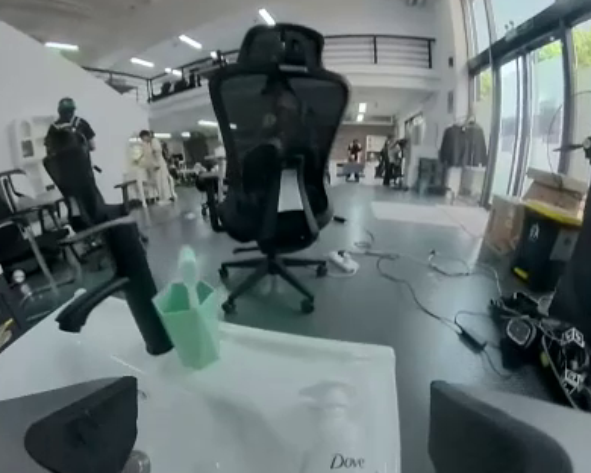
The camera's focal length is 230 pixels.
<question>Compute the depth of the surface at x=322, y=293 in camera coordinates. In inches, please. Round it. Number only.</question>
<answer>51</answer>
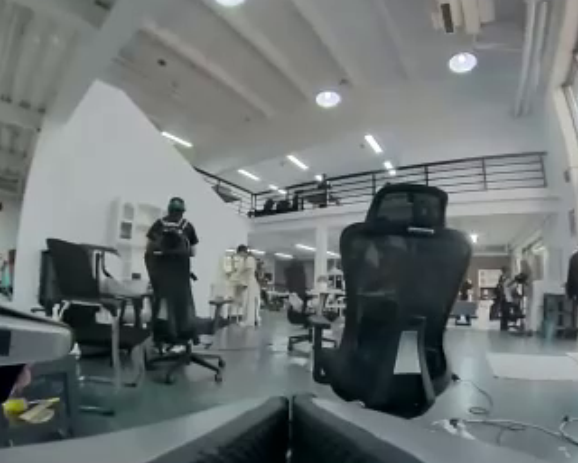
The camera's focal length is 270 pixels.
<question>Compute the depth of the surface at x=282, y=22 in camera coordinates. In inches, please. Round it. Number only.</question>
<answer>197</answer>
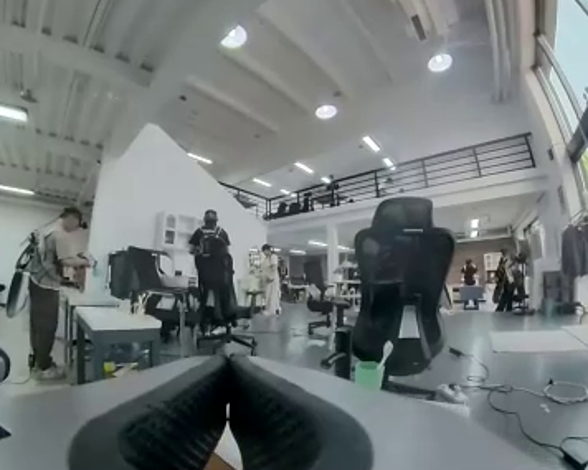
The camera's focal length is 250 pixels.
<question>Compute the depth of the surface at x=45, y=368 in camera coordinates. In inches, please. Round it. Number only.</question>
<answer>63</answer>
